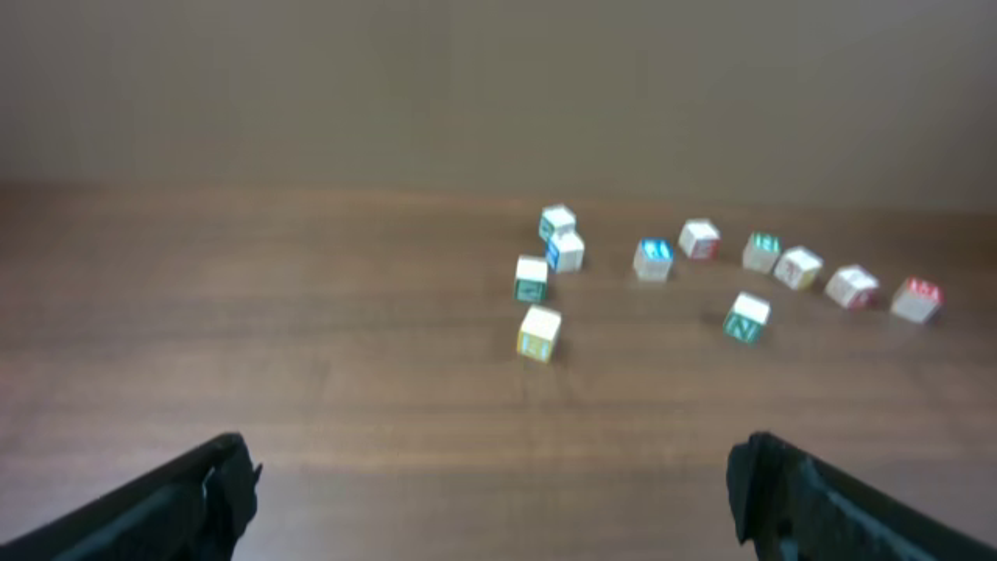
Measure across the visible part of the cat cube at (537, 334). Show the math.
True span ≈ 4.5 cm
Edges: (530, 357), (546, 308)
Span in pixels = √((546 - 530)² + (357 - 308)²) = 52 px
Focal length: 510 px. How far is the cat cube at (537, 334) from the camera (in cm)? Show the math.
Depth = focal length × true span / span in pixels = 510 × 4.5 / 52 = 44.1 cm
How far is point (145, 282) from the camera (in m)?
0.479
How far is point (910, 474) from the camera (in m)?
0.388
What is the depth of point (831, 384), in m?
0.452
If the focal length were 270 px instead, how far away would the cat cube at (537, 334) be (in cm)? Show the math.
Depth = focal length × true span / span in pixels = 270 × 4.5 / 52 = 23.4 cm
